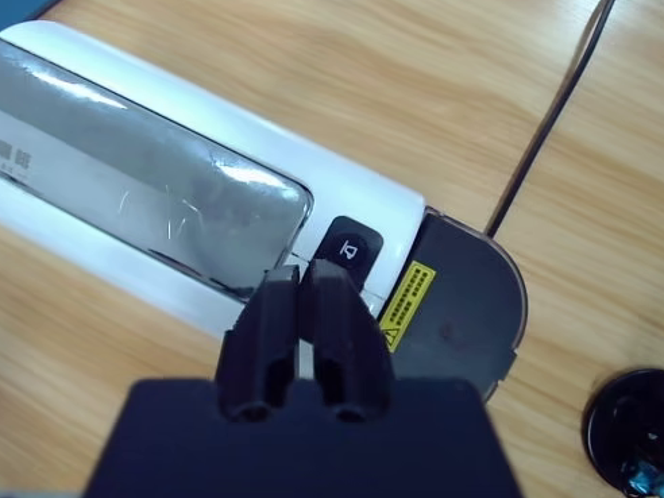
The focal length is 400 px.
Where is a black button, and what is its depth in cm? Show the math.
Position in the image: (351, 244)
Edges: (324, 236), (372, 263)
Apparent size = √((372 − 324)² + (263 − 236)²) = 55 px
Real size ≈ 2.0 cm
Distance from the camera = focal length × real size ÷ apparent size = 400 × 2.0 ÷ 55 = 14.5 cm
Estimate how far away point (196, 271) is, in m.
0.16
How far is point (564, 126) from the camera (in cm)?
34.9
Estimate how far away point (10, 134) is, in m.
0.15
